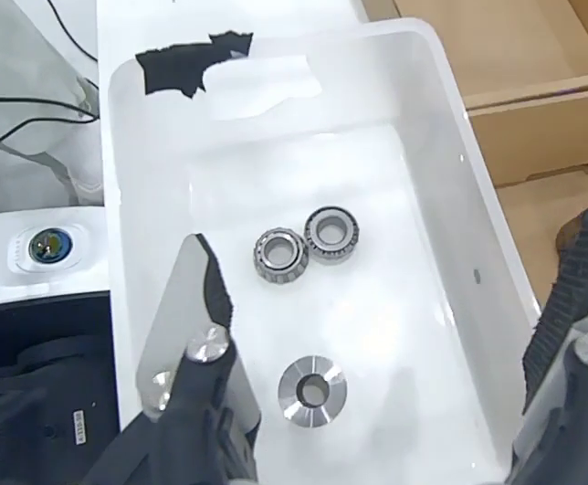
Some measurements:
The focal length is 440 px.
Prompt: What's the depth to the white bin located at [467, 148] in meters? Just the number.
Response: 0.230

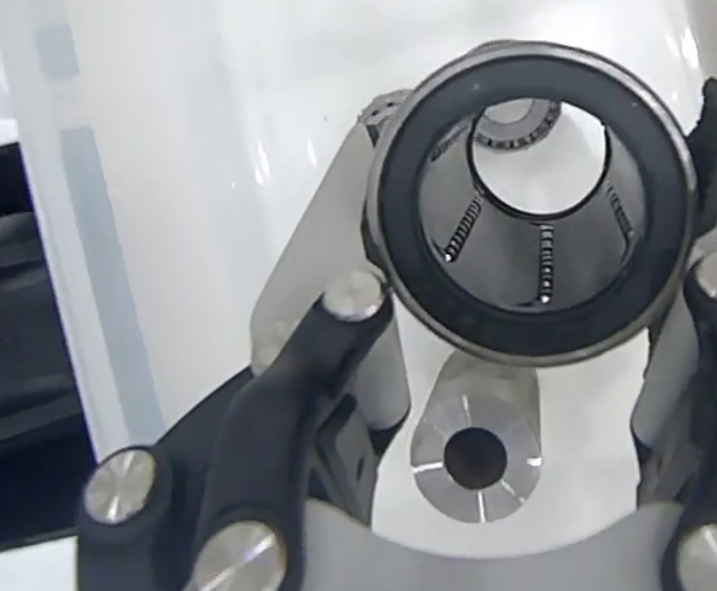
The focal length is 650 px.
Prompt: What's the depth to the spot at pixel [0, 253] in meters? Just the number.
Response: 0.623

